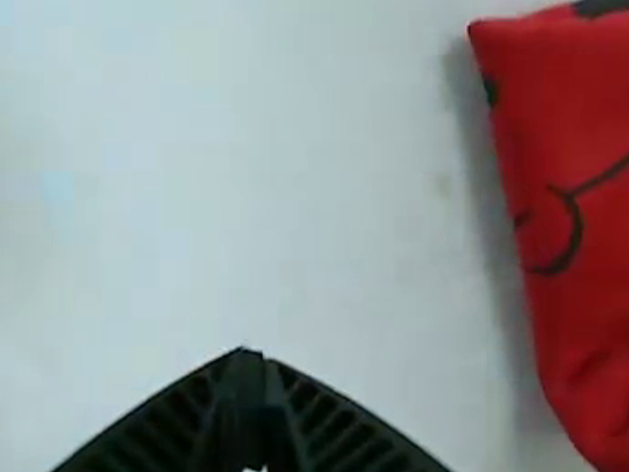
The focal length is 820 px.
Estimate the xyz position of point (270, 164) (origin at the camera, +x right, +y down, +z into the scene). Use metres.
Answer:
(-0.011, -0.018, 0.211)

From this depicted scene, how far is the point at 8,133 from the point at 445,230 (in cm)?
11.5

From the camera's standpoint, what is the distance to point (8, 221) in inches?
8.40

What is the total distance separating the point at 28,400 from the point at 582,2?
0.177 meters

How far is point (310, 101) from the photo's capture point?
0.682ft

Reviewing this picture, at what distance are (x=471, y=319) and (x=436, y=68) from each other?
0.067 meters

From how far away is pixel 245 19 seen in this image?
205mm

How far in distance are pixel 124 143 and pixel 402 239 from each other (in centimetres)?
7.6

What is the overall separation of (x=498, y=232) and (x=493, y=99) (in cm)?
3.4

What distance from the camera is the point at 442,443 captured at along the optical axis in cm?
22.7

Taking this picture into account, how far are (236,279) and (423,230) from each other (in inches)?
2.01

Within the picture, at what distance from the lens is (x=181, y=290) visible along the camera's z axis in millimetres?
217

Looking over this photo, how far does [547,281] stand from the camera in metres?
0.210

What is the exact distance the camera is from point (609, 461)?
0.677ft

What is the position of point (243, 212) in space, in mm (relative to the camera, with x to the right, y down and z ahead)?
(-18, -6, 213)

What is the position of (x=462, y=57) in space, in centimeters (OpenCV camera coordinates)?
(3.7, -4.4, 20.6)

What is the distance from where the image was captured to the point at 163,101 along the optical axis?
0.208m

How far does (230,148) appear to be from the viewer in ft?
0.689
